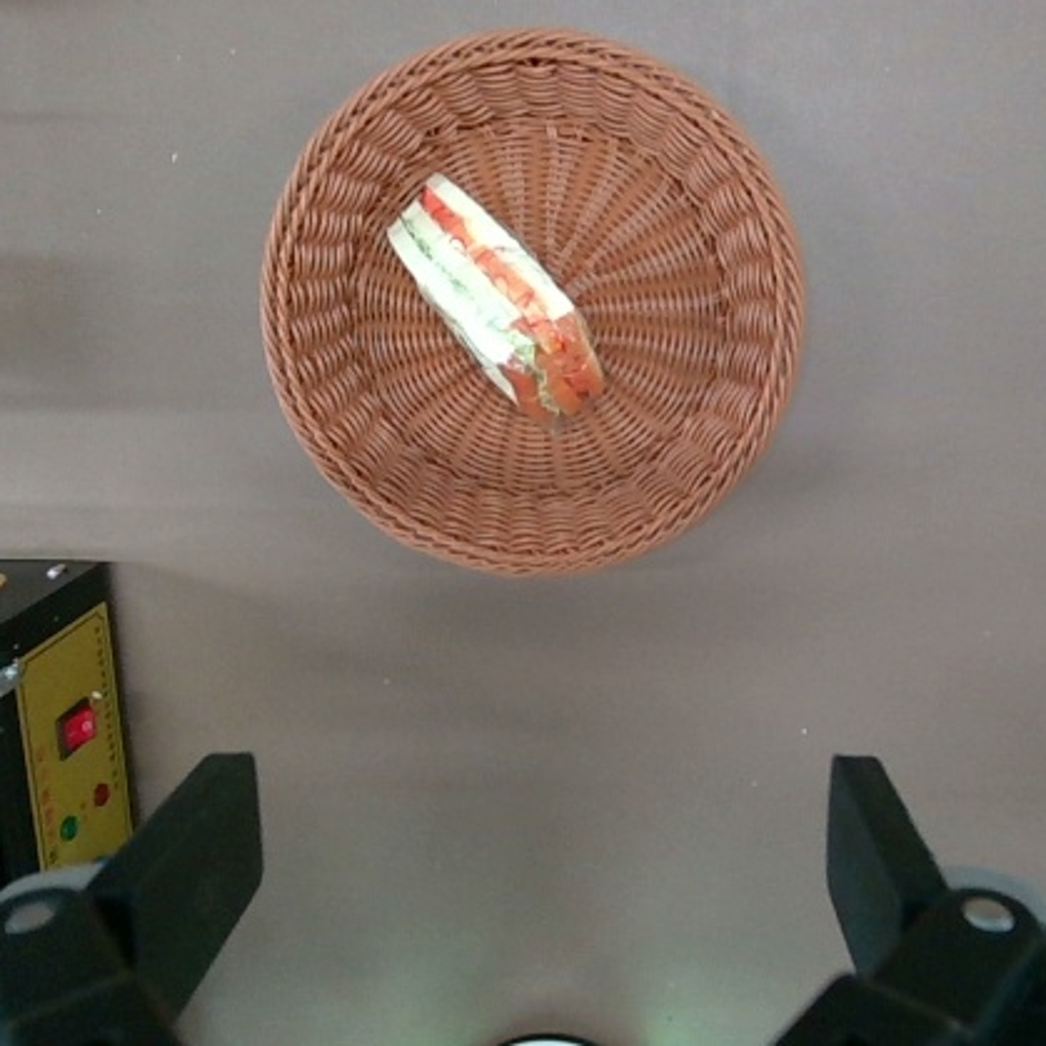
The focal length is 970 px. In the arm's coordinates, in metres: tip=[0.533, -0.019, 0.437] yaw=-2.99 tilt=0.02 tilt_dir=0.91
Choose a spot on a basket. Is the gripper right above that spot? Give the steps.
Basket: at (625, 178)
Spot straight below the gripper: (610, 419)
Offset right in the image ≈ 0.010 m
Offset up in the image ≈ 0.139 m
Image right, in the arm's axes = (cos(yaw), sin(yaw)) = (cos(-2.99), sin(-2.99)) = (-0.989, -0.151)
Image up, in the arm's axes = (-sin(yaw), cos(yaw)) = (0.151, -0.989)
Move = offset right × image right + offset up × image up = 0.010 × (-0.989, -0.151) + 0.139 × (0.151, -0.989) = (0.011, -0.139) m
Goal = tip + move = (0.533, -0.019) + (0.011, -0.139) = (0.544, -0.158) m
Distance to move = √(0.011² + (-0.139)²) = 0.139 m
Lined up (within 0.02 m)? 0.139 ≥ 0.02, so no
